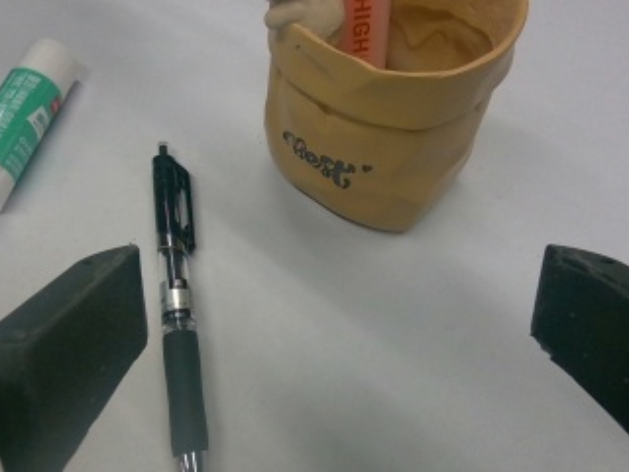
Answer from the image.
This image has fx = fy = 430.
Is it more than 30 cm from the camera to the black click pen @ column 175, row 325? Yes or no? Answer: No.
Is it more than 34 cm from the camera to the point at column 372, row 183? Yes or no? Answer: No.
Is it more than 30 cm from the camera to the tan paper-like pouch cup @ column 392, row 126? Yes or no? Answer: No.
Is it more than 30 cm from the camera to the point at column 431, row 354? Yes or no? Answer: No.
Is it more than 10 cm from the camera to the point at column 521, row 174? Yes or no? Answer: Yes.
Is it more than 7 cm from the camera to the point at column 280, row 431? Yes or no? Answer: Yes.
